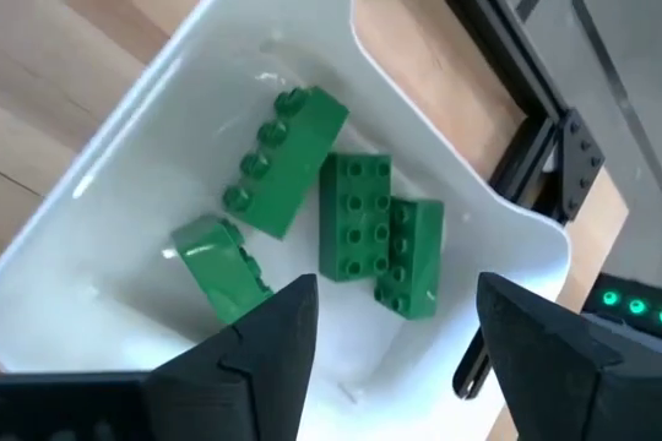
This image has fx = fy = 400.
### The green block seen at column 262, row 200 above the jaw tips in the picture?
yep

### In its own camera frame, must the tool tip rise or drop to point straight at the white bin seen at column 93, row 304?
down

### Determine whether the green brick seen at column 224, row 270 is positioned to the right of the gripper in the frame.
nope

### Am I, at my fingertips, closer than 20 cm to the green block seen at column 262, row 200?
yep

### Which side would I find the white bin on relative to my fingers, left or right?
left

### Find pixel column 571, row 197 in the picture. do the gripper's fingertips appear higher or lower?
lower

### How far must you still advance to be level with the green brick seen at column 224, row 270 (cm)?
4.9

